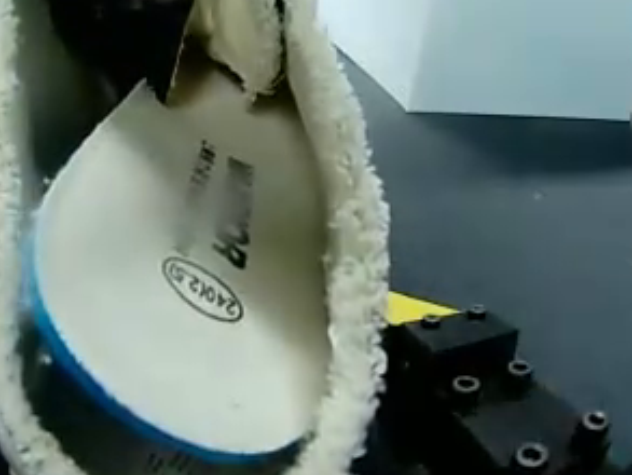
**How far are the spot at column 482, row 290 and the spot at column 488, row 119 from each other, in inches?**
7.0

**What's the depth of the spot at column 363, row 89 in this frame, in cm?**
30.7

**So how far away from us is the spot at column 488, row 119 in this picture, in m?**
0.303

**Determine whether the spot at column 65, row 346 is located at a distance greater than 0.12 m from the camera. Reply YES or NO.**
NO

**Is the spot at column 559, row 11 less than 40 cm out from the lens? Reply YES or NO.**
YES

